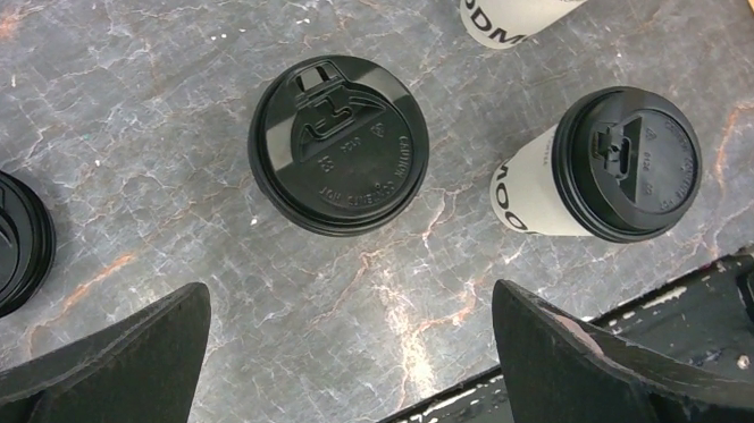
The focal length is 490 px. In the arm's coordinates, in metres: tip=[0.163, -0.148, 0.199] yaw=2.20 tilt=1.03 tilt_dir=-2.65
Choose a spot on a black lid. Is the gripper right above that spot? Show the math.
Black lid: pixel (338, 129)
Where the gripper would land: (291, 295)
Error right in the picture ≈ 0.010 m
Error up in the picture ≈ 0.077 m
Picture right, in the arm's axes = (cos(yaw), sin(yaw)) = (cos(2.20), sin(2.20)) = (-0.589, 0.808)
Picture up, in the arm's axes = (-sin(yaw), cos(yaw)) = (-0.808, -0.589)
Move = error right · picture right + error up · picture up = 0.010 · (-0.589, 0.808) + 0.077 · (-0.808, -0.589) = (-0.068, -0.037) m
Target = tip + move = (0.163, -0.148) + (-0.068, -0.037) = (0.095, -0.185) m
Distance to move = √((-0.068)² + (-0.037)²) = 0.077 m
Lined up (within 0.02 m)? 0.077 ≥ 0.02, so no
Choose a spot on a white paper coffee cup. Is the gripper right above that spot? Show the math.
White paper coffee cup: pixel (600, 180)
Where the gripper would land: (291, 295)
Error right in the picture ≈ 0.149 m
Error up in the picture ≈ 0.057 m
Picture right, in the arm's axes = (cos(yaw), sin(yaw)) = (cos(2.20), sin(2.20)) = (-0.589, 0.808)
Picture up, in the arm's axes = (-sin(yaw), cos(yaw)) = (-0.808, -0.589)
Move = error right · picture right + error up · picture up = 0.149 · (-0.589, 0.808) + 0.057 · (-0.808, -0.589) = (-0.134, 0.087) m
Target = tip + move = (0.163, -0.148) + (-0.134, 0.087) = (0.029, -0.061) m
Distance to move = √((-0.134)² + 0.087²) = 0.160 m
Lined up (within 0.02 m)? 0.160 ≥ 0.02, so no
